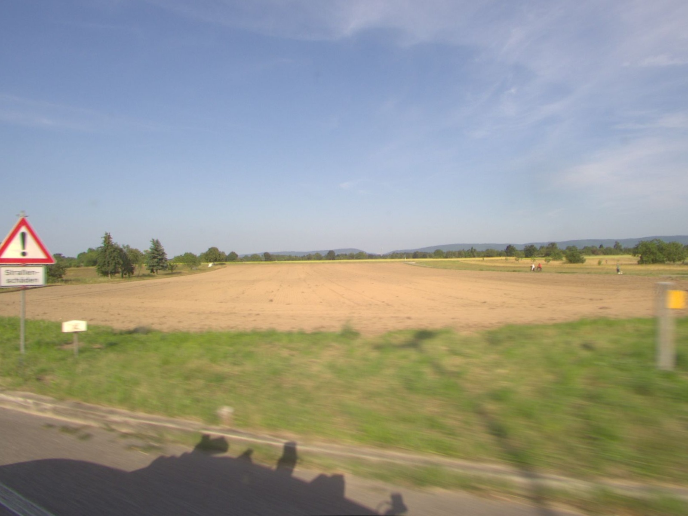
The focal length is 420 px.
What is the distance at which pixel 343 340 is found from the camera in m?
7.54

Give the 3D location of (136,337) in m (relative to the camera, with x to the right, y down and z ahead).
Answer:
(-4.19, 1.56, 8.66)

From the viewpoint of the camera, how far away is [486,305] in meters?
18.8

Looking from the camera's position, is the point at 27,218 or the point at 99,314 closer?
the point at 27,218

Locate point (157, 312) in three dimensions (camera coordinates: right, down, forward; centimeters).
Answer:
(-773, 220, 1768)

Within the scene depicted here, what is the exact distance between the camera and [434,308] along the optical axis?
714 inches

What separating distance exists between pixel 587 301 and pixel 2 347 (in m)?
22.6

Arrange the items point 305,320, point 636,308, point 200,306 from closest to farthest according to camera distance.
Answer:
point 305,320
point 636,308
point 200,306

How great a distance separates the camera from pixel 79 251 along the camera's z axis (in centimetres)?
726

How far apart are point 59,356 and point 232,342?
8.18ft

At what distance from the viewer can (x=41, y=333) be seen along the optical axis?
948cm

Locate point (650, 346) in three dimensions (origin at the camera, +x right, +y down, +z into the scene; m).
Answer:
(4.71, 1.31, 6.33)

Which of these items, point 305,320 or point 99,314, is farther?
point 99,314

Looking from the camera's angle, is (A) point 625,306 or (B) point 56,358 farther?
(A) point 625,306

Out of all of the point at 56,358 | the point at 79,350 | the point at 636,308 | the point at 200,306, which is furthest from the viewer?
the point at 200,306

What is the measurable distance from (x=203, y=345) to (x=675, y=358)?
6929 millimetres

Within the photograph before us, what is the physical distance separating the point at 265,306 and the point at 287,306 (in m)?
1.05

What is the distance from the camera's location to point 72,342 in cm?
794

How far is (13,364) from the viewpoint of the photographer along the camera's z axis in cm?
577

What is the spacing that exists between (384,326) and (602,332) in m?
5.96

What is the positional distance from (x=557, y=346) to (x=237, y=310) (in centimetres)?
1533

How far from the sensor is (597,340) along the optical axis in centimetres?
657

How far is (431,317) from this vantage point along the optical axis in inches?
574
